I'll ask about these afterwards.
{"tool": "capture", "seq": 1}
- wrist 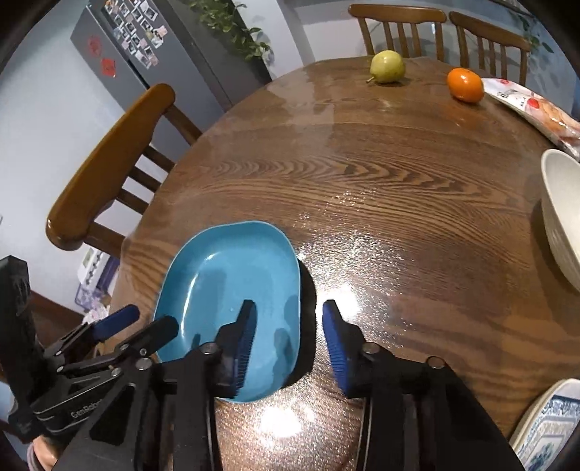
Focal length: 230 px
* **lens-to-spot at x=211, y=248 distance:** 194 mm
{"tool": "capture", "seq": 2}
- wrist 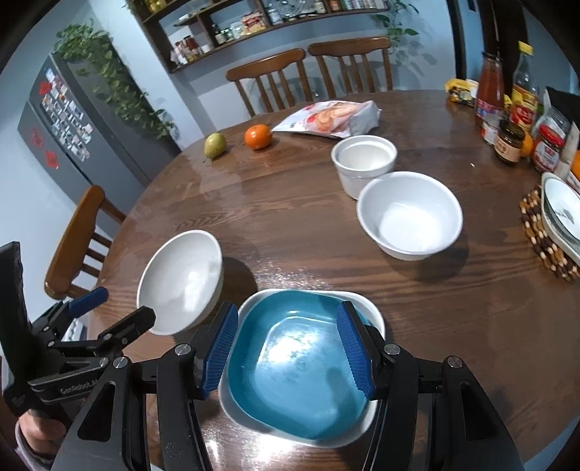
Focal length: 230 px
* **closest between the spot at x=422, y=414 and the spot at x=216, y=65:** The spot at x=422, y=414
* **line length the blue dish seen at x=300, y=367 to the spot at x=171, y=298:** 209 mm
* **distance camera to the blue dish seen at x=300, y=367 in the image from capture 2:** 184 mm
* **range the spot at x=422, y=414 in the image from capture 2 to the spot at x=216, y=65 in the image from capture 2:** 1650 mm
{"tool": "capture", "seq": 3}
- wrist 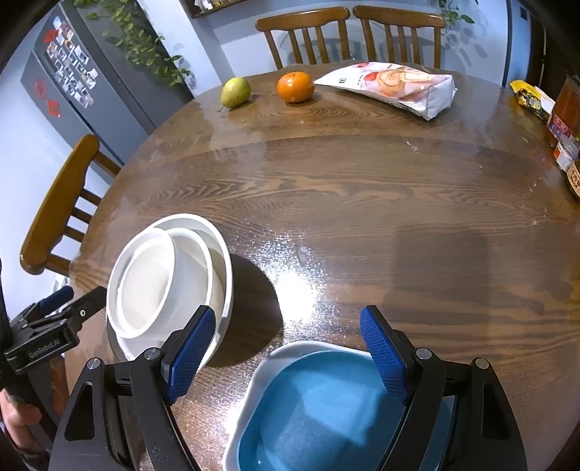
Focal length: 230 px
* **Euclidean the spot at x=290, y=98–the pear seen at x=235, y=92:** 115 mm
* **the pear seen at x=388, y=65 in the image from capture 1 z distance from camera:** 246 mm
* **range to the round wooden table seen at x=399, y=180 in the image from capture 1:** 181 mm
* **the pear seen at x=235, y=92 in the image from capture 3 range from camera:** 350 mm
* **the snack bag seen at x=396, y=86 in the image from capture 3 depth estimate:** 232 mm
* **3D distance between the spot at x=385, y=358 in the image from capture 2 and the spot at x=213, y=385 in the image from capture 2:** 67 mm
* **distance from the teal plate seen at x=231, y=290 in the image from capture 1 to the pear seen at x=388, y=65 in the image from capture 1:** 370 mm
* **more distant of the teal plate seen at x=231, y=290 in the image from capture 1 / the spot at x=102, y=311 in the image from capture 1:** The spot at x=102, y=311 in the image from capture 1
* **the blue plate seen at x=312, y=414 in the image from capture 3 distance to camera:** 115 mm
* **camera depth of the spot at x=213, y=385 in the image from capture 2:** 69 mm
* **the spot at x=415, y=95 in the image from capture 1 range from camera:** 248 mm
